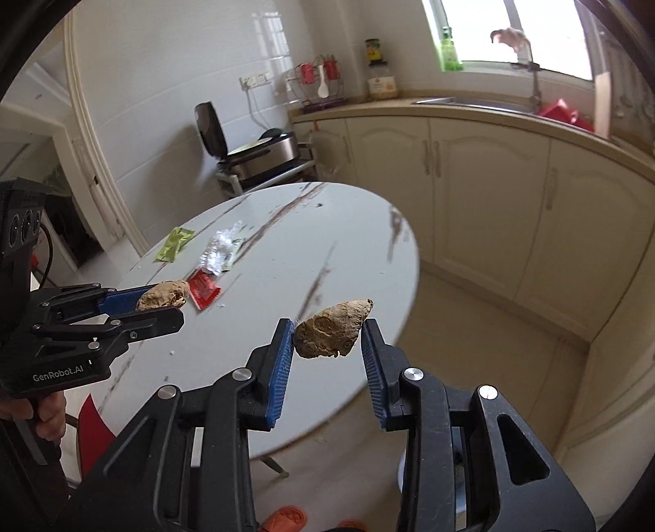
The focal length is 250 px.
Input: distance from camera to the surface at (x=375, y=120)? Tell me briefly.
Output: 84.4 cm from the camera.
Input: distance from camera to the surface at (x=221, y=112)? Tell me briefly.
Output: 96.4 cm from the camera.
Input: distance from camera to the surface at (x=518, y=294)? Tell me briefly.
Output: 74.4 cm from the camera.
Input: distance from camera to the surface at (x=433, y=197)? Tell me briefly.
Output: 85.5 cm from the camera.
